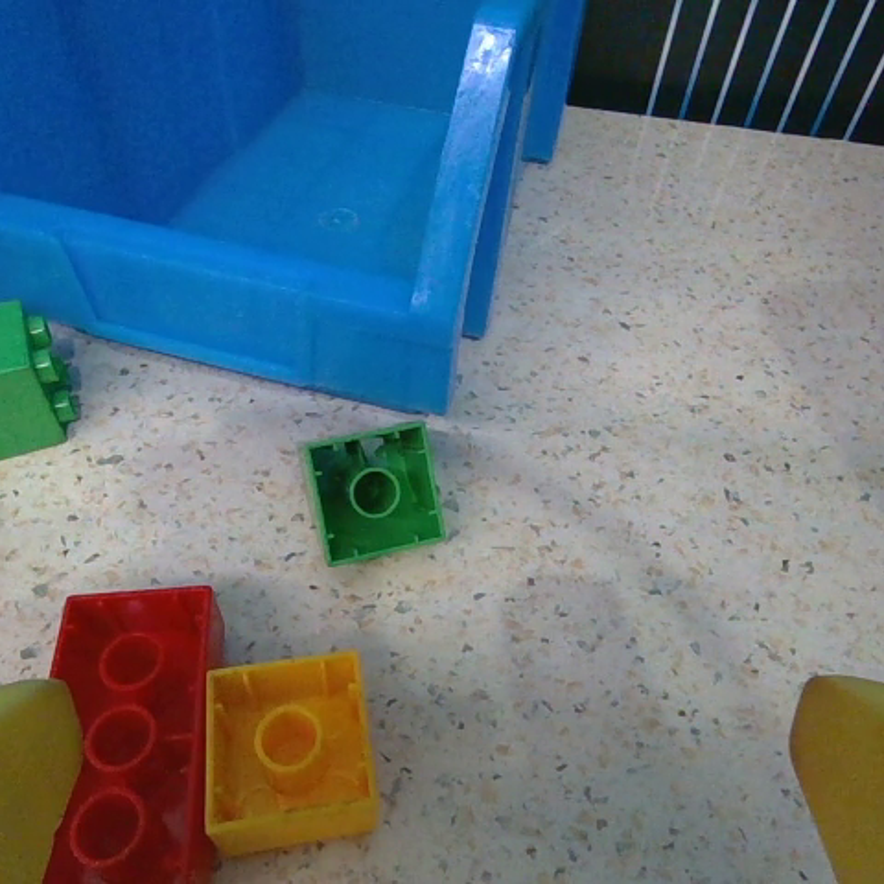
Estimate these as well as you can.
Q: distance between the yellow square brick at <288, 748> and the red studded plastic brick at <126, 748> in centimetres? A rough figure will do. -> Just about 3 cm.
what is distance of the yellow square brick at <288, 748> to the camera
Use centimetres. A rough figure will do. -> The yellow square brick at <288, 748> sits about 15 cm away.
i wonder if the yellow square brick at <288, 748> is wider than 7 cm
Write 1 for yes and 0 for no. -> 0
